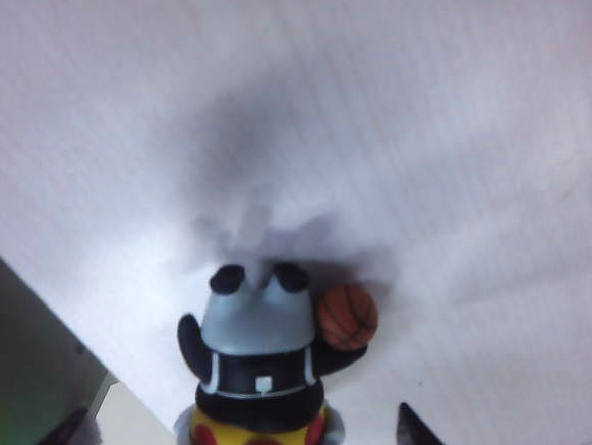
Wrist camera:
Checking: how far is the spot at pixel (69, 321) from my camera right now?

Approx. 13.5 cm.

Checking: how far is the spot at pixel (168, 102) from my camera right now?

Approx. 10.0 cm.

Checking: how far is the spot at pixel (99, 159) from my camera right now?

Approx. 10.8 cm.

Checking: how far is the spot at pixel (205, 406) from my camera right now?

Approx. 10.6 cm.

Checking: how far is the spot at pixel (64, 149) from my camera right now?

Approx. 10.8 cm.

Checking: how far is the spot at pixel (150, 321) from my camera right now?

Approx. 13.1 cm.

